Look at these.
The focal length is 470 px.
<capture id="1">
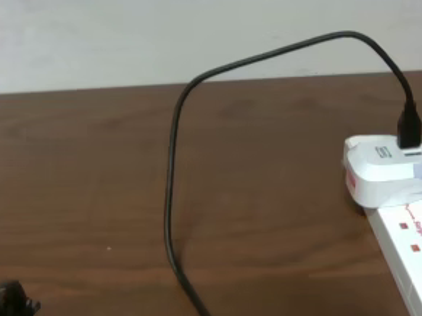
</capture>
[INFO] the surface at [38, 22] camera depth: 0.579 m
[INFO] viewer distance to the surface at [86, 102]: 0.588 m
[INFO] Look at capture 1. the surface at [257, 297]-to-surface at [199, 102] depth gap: 0.259 m
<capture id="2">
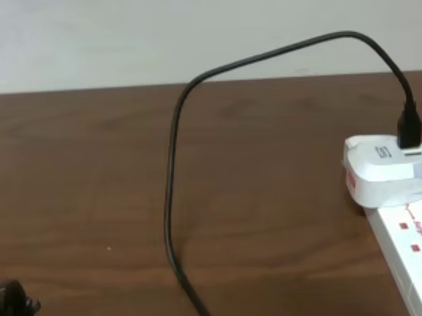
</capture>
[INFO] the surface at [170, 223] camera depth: 0.368 m
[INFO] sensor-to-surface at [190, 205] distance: 0.395 m
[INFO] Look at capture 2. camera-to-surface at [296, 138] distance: 0.469 m
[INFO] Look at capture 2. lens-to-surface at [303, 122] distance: 0.497 m
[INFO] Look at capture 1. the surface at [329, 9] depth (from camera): 0.564 m
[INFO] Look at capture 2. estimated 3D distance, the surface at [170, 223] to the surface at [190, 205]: 0.033 m
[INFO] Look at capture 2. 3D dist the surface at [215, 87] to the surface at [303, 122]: 0.146 m
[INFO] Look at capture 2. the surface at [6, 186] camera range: 0.447 m
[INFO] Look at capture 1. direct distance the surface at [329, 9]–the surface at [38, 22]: 0.351 m
